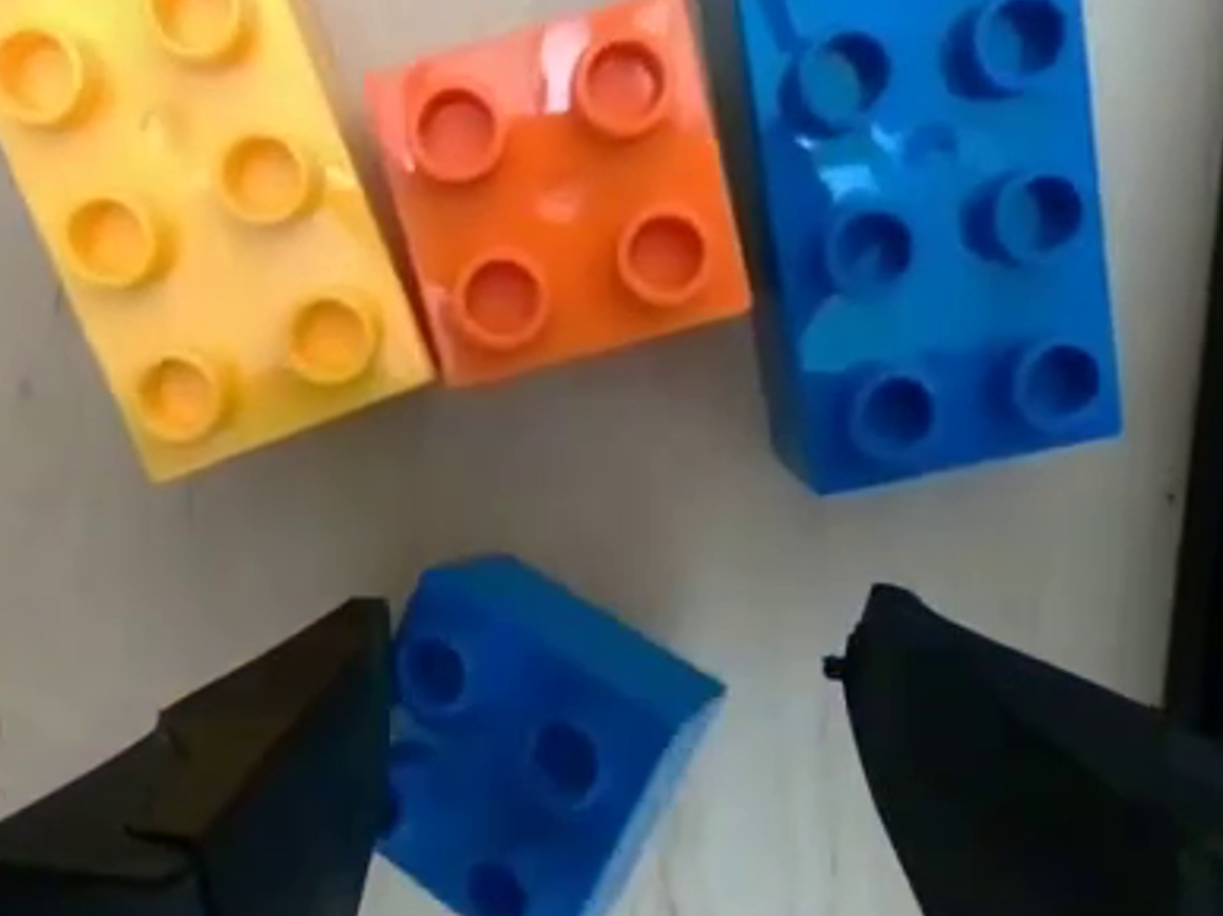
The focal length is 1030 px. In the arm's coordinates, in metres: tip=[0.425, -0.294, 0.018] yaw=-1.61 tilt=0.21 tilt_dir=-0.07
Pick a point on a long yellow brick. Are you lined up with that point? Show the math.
Long yellow brick: pixel (150, 172)
Going straight down, the gripper lands at: (619, 638)
Error right in the image ≈ -0.046 m
Error up in the image ≈ 0.047 m
Image right, in the arm's axes = (cos(yaw), sin(yaw)) = (cos(-1.61), sin(-1.61)) = (-0.039, -0.999)
Image up, in the arm's axes = (-sin(yaw), cos(yaw)) = (0.999, -0.039)
Move = error right * image right + error up * image up = -0.046 * (-0.039, -0.999) + 0.047 * (0.999, -0.039) = (0.049, 0.044) m
Goal = tip + move = (0.425, -0.294) + (0.049, 0.044) = (0.474, -0.250) m
Distance to move = sqrt(0.049^2 + 0.044^2) = 0.066 m
Lined up (within 0.02 m)? 0.066 >= 0.02, so no
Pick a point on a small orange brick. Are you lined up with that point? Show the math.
Small orange brick: pixel (565, 179)
Going straight down, the gripper lands at: (619, 638)
Error right in the image ≈ -0.007 m
Error up in the image ≈ 0.047 m
Image right, in the arm's axes = (cos(yaw), sin(yaw)) = (cos(-1.61), sin(-1.61)) = (-0.039, -0.999)
Image up, in the arm's axes = (-sin(yaw), cos(yaw)) = (0.999, -0.039)
Move = error right * image right + error up * image up = -0.007 * (-0.039, -0.999) + 0.047 * (0.999, -0.039) = (0.047, 0.005) m
Goal = tip + move = (0.425, -0.294) + (0.047, 0.005) = (0.472, -0.289) m
Distance to move = sqrt(0.047^2 + 0.005^2) = 0.047 m
Lined up (within 0.02 m)? 0.047 >= 0.02, so no
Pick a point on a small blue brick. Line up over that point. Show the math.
Small blue brick: pixel (533, 749)
Going straight down, the gripper lands at: (619, 638)
Error right in the image ≈ -0.010 m
Error up in the image ≈ -0.008 m
Image right, in the arm's axes = (cos(yaw), sin(yaw)) = (cos(-1.61), sin(-1.61)) = (-0.039, -0.999)
Image up, in the arm's axes = (-sin(yaw), cos(yaw)) = (0.999, -0.039)
Move = error right * image right + error up * image up = -0.010 * (-0.039, -0.999) + (-0.008) * (0.999, -0.039) = (-0.008, 0.010) m
Goal = tip + move = (0.425, -0.294) + (-0.008, 0.010) = (0.417, -0.284) m
Distance to move = sqrt((-0.008)^2 + 0.010^2) = 0.013 m
Lined up before moving (within 0.02 m)? 0.013 < 0.02, so yes
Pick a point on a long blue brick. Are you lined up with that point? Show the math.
Long blue brick: pixel (917, 172)
Going straight down, the gripper lands at: (619, 638)
Error right in the image ≈ 0.025 m
Error up in the image ≈ 0.047 m
Image right, in the arm's axes = (cos(yaw), sin(yaw)) = (cos(-1.61), sin(-1.61)) = (-0.039, -0.999)
Image up, in the arm's axes = (-sin(yaw), cos(yaw)) = (0.999, -0.039)
Move = error right * image right + error up * image up = 0.025 * (-0.039, -0.999) + 0.047 * (0.999, -0.039) = (0.046, -0.027) m
Goal = tip + move = (0.425, -0.294) + (0.046, -0.027) = (0.471, -0.321) m
Distance to move = sqrt(0.046^2 + (-0.027)^2) = 0.053 m
Lined up (within 0.02 m)? 0.053 >= 0.02, so no
